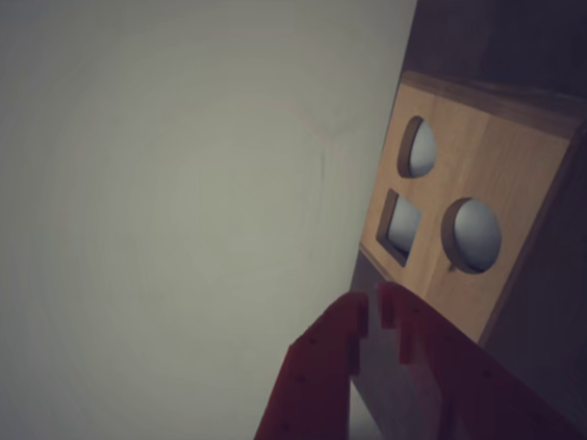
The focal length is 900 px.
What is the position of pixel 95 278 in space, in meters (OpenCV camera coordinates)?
(-0.080, 0.024, 0.360)

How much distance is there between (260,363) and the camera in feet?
1.157

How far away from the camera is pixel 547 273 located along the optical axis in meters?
0.267

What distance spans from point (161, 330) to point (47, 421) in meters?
0.070

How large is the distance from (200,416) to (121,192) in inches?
3.77

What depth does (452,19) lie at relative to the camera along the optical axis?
300 millimetres

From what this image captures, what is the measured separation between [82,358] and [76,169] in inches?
3.10

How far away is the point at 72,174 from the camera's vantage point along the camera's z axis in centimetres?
35.5

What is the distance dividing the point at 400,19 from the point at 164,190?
11.1cm

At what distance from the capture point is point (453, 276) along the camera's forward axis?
28.3 cm

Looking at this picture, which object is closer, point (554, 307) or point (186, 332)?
point (554, 307)

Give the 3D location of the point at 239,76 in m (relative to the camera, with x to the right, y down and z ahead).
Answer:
(-0.020, -0.053, 0.329)

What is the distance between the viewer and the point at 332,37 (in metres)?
0.317

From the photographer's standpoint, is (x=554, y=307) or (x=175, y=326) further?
(x=175, y=326)

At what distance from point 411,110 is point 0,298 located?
0.190 m

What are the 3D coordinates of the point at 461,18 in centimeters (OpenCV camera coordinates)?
(5.6, -6.8, 29.9)

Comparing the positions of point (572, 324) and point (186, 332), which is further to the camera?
point (186, 332)

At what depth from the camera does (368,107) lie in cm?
31.6

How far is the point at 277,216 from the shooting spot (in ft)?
1.094

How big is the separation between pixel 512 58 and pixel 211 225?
127 mm

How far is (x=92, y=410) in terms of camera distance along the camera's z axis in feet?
1.222
